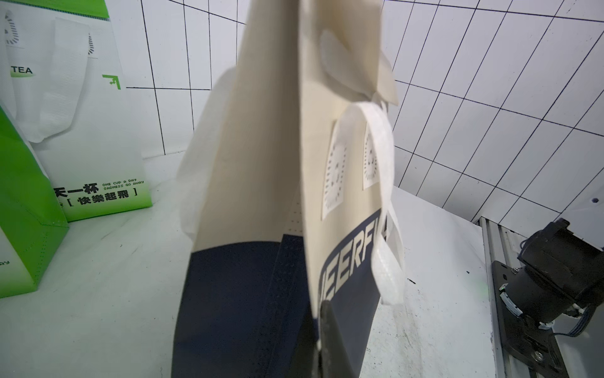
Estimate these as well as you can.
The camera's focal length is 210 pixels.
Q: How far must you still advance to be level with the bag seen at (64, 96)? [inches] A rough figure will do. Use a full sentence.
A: Measured along the approach axis, the fingertips are short of the bag seen at (64, 96) by 8 inches.
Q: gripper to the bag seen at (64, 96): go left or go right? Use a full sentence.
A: The side of the gripper that the bag seen at (64, 96) is on is the left.
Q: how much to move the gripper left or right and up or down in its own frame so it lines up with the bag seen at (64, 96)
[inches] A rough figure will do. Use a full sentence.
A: To center the bag seen at (64, 96) on the tool axis, the gripper moves 11 inches to the left and 3 inches up.
